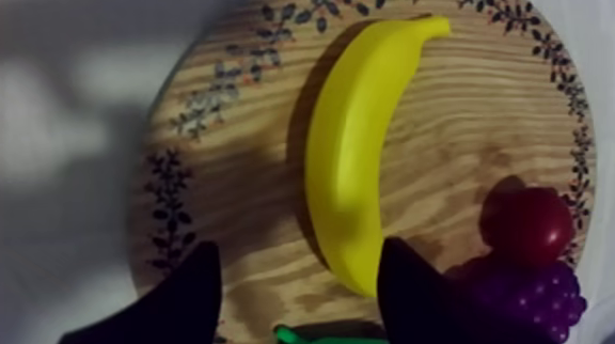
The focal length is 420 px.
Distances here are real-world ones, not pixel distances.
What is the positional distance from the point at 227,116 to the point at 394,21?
9.7 cm

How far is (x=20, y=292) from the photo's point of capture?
0.192m

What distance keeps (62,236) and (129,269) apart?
43 mm

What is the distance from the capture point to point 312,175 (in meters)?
0.199

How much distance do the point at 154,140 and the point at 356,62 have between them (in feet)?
0.337

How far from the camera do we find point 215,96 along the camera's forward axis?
19.3 centimetres

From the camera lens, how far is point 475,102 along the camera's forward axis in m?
0.243

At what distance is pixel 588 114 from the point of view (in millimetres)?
266

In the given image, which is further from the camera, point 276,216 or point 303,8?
point 276,216

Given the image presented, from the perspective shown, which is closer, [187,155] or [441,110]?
[187,155]

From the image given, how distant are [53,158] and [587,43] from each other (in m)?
0.390

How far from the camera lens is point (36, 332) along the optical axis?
19.8 centimetres

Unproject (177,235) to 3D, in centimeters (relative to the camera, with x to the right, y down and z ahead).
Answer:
(-6.6, 3.3, 20.3)

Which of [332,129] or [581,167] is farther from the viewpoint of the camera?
[581,167]

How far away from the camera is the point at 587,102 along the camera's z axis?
264 millimetres

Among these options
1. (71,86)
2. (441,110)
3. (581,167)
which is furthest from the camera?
(581,167)

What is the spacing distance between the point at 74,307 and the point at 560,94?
351 mm

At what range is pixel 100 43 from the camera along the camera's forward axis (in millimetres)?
186

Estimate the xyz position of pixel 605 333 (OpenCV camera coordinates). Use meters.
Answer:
(0.330, 0.176, 0.340)

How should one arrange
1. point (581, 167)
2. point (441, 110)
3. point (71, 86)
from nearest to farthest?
point (71, 86) < point (441, 110) < point (581, 167)

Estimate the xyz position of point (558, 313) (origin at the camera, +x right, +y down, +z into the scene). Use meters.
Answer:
(0.171, 0.095, 0.229)

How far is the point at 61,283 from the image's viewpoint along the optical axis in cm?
19.9

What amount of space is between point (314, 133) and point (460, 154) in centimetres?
10.4
